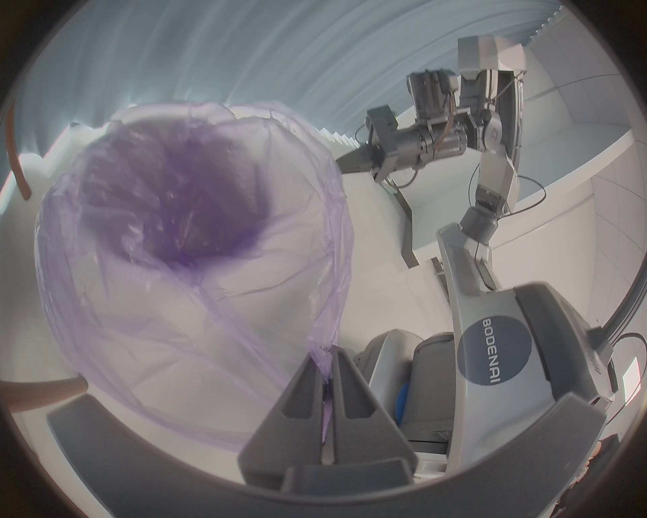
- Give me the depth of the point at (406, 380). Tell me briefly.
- From where the picture was taken, the point at (406, 380) is about 25.0 centimetres away.
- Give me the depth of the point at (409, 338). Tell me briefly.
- From where the picture was taken, the point at (409, 338) is about 34.4 centimetres away.
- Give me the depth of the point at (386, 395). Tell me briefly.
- From where the picture was taken, the point at (386, 395) is about 22.5 centimetres away.
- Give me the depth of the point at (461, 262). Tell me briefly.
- From where the picture was taken, the point at (461, 262) is about 26.5 centimetres away.
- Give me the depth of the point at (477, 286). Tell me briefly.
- From where the picture was taken, the point at (477, 286) is about 20.7 centimetres away.
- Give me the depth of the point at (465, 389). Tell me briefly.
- From where the picture was taken, the point at (465, 389) is about 10.2 centimetres away.
